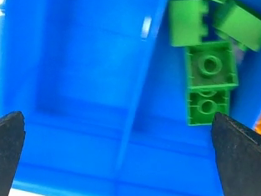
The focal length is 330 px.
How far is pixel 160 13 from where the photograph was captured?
187mm

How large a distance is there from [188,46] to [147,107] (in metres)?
0.08

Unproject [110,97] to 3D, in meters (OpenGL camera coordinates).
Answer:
(-0.017, 0.001, -0.284)

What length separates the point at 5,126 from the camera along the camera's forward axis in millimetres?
129

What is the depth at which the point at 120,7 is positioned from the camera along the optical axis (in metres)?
0.24

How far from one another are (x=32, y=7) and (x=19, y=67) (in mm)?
41

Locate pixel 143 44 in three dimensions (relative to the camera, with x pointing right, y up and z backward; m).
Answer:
(0.010, 0.042, -0.258)

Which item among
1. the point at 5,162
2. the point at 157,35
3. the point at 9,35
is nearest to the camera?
the point at 5,162

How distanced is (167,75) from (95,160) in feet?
0.29

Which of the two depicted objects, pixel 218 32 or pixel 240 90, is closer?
pixel 218 32

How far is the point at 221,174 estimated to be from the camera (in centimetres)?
13.6

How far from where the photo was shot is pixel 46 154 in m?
0.25

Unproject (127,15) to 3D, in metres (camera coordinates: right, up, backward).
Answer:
(-0.003, 0.063, -0.246)

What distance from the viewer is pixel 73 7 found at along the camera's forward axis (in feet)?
0.80

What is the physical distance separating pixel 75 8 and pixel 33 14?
0.03m

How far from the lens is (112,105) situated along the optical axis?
0.943ft

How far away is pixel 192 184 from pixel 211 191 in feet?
0.05

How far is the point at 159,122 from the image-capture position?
0.29 meters

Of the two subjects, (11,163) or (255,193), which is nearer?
(255,193)

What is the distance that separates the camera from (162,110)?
11.31 inches

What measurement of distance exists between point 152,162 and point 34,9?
5.85 inches

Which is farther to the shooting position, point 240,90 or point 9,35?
point 240,90

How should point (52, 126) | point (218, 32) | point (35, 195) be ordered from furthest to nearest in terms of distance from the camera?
point (35, 195) > point (52, 126) > point (218, 32)
